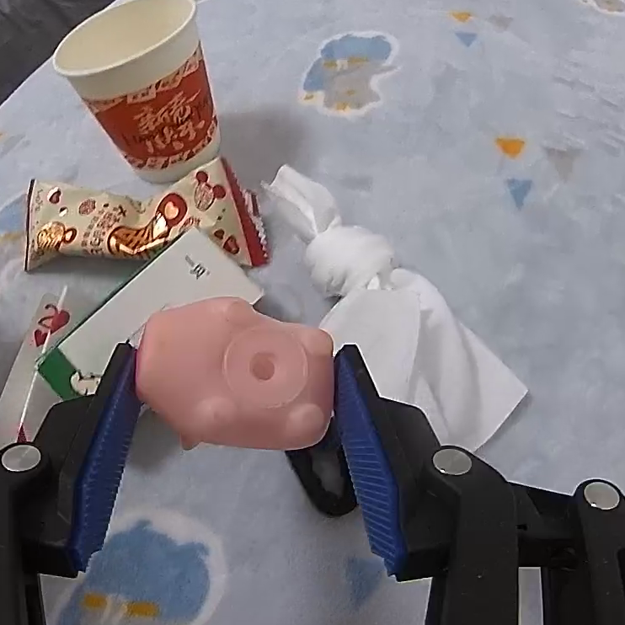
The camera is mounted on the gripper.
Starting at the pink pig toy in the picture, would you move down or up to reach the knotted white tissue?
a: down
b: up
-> b
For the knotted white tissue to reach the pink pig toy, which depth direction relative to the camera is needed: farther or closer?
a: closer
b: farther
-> a
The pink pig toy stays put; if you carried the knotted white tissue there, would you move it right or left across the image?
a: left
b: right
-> a
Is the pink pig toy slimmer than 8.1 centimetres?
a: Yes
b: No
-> a
